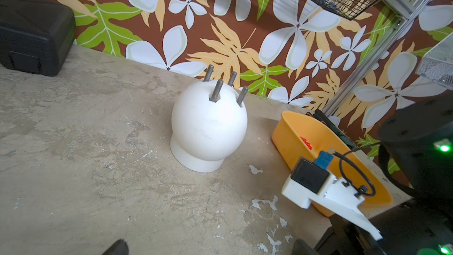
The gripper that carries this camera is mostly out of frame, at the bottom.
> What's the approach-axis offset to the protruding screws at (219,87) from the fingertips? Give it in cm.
18.4 cm
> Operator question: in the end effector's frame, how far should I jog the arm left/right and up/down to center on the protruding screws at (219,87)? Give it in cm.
0.9 cm to the right and 4.2 cm up
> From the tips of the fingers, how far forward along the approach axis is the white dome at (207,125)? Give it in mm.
163 mm
